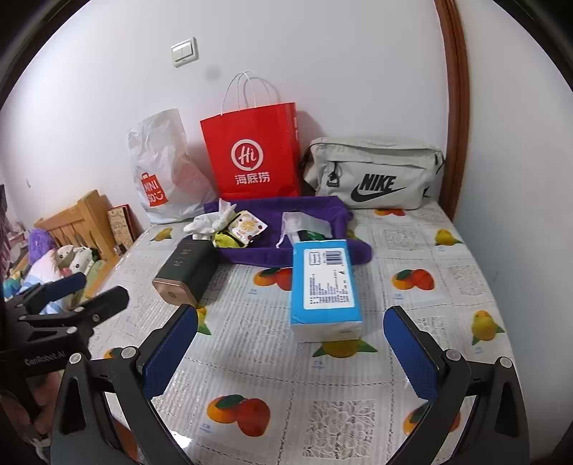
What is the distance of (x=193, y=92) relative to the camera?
0.519 meters

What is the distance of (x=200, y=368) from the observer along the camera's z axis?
0.261 meters

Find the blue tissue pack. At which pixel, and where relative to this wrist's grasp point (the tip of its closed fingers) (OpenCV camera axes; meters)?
(324, 290), offset (0.043, 0.026, 0.156)

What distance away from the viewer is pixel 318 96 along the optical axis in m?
0.514

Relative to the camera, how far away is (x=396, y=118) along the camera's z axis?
51.8cm

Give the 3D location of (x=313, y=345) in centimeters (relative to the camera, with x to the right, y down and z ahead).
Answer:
(3.0, 14.1, 28.2)

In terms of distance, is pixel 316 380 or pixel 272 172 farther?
pixel 272 172

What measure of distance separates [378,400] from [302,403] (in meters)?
0.094

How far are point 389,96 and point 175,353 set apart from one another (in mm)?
701

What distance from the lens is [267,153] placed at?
0.511 meters

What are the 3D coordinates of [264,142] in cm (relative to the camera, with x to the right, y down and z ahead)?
(-6.5, -24.5, 49.3)

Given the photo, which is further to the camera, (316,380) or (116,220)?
(116,220)

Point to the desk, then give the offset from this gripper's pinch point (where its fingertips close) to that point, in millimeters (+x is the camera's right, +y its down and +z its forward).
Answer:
(448, 286), offset (279, 41, 187)

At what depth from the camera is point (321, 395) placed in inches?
8.72

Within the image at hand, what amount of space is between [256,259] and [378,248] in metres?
0.242

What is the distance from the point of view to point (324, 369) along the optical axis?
0.250m

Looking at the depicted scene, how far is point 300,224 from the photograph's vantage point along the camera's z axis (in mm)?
435

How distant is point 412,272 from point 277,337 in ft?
0.864

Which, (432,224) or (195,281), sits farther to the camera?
(432,224)

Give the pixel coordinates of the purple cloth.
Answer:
[306, 208]
